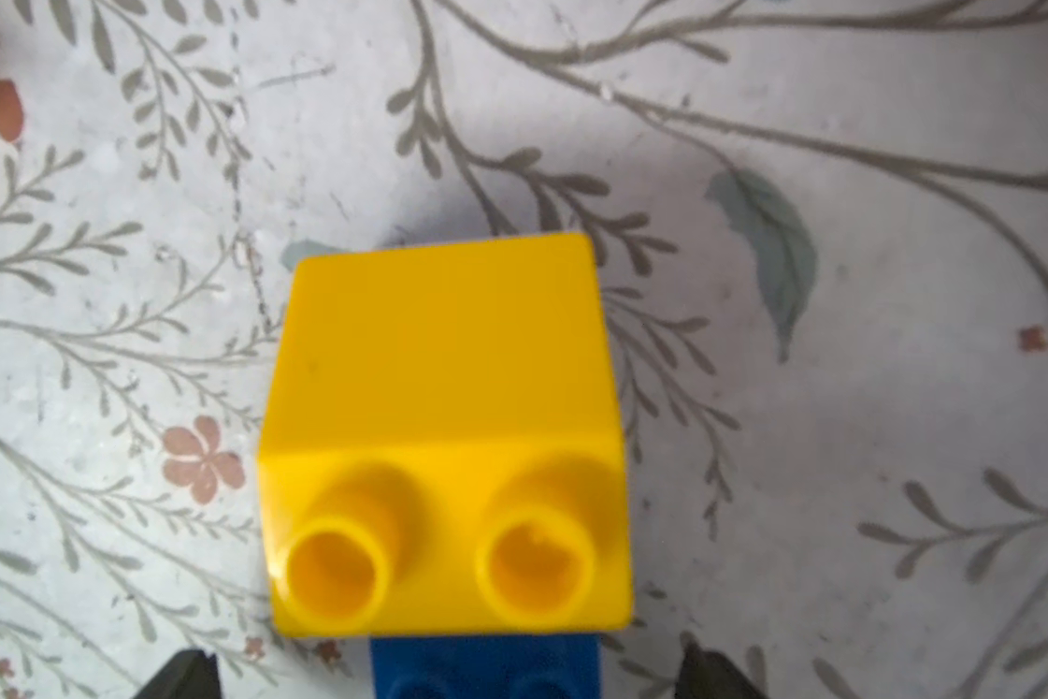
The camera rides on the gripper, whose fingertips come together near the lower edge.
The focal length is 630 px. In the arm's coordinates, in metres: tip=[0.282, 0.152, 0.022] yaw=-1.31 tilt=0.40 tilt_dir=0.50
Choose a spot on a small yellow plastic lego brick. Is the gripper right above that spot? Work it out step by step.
Small yellow plastic lego brick: pixel (441, 448)
Spot straight below the gripper: (454, 692)
Error right in the picture ≈ 0.001 m
Error up in the picture ≈ 0.041 m
Picture right, in the arm's axes = (cos(yaw), sin(yaw)) = (cos(-1.31), sin(-1.31)) = (0.258, -0.966)
Picture up, in the arm's axes = (-sin(yaw), cos(yaw)) = (0.966, 0.258)
Move = error right × picture right + error up × picture up = 0.001 × (0.258, -0.966) + 0.041 × (0.966, 0.258) = (0.040, 0.010) m
Target = tip + move = (0.282, 0.152) + (0.040, 0.010) = (0.322, 0.162) m
Distance to move = √(0.040² + 0.010²) = 0.041 m
Lined up (within 0.02 m)? 0.041 ≥ 0.02, so no
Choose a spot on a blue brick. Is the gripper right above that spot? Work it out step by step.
Blue brick: pixel (466, 686)
Spot straight below the gripper: (454, 692)
Error right in the picture ≈ 0.002 m
Error up in the picture ≈ 0.009 m
Picture right, in the arm's axes = (cos(yaw), sin(yaw)) = (cos(-1.31), sin(-1.31)) = (0.258, -0.966)
Picture up, in the arm's axes = (-sin(yaw), cos(yaw)) = (0.966, 0.258)
Move = error right × picture right + error up × picture up = 0.002 × (0.258, -0.966) + 0.009 × (0.966, 0.258) = (0.009, 0.000) m
Target = tip + move = (0.282, 0.152) + (0.009, 0.000) = (0.291, 0.152) m
Distance to move = √(0.009² + 0.000²) = 0.009 m
Lined up (within 0.02 m)? 0.009 < 0.02, so yes
